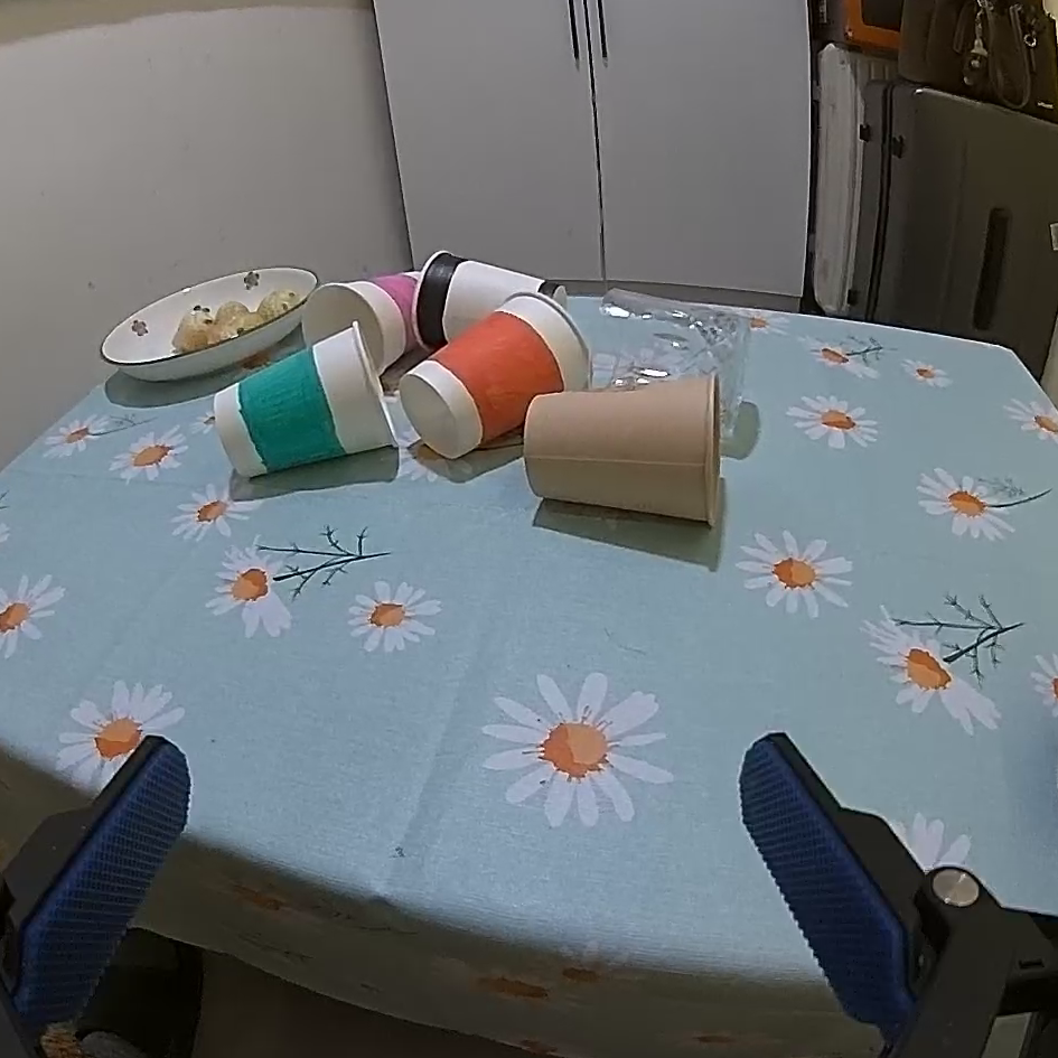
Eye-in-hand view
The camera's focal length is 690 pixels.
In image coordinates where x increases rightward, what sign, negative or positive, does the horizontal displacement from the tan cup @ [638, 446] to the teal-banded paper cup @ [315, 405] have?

negative

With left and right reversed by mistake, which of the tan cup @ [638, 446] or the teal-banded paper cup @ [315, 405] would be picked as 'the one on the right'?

the teal-banded paper cup

